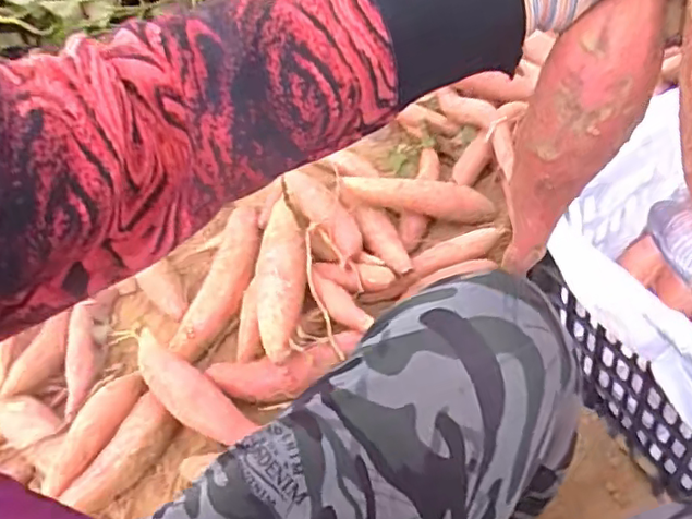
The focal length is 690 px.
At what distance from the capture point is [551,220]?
1.286ft

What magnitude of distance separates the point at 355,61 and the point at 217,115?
67 mm

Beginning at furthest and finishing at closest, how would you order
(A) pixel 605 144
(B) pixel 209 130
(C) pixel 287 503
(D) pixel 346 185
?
(D) pixel 346 185
(C) pixel 287 503
(A) pixel 605 144
(B) pixel 209 130

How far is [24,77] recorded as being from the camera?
31.1 cm

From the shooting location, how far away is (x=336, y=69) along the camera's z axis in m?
0.32

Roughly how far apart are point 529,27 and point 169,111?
178mm

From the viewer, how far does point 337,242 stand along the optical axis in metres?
0.91

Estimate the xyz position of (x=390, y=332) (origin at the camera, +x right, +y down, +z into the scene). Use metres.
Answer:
(0.026, 0.042, 0.390)

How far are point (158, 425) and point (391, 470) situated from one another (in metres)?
0.53

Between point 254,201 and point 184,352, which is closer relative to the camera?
point 184,352

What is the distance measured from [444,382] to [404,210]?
1.936ft

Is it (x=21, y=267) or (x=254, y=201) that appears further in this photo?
(x=254, y=201)

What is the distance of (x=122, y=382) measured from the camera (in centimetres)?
85.8

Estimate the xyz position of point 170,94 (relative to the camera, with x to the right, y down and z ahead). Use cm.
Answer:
(-7.7, -7.4, 32.0)

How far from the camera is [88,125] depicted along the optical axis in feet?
0.98

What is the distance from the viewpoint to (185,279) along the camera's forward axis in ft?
3.25

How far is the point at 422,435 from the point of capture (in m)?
0.36

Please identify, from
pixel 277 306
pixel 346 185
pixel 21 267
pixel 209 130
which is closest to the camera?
pixel 21 267

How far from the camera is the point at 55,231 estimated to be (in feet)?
0.94

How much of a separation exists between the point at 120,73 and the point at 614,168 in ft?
1.64

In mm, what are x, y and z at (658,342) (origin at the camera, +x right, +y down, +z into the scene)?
(255, 68, 531)

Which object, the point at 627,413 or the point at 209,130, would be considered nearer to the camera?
the point at 209,130

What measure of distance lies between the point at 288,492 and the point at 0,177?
0.23 m
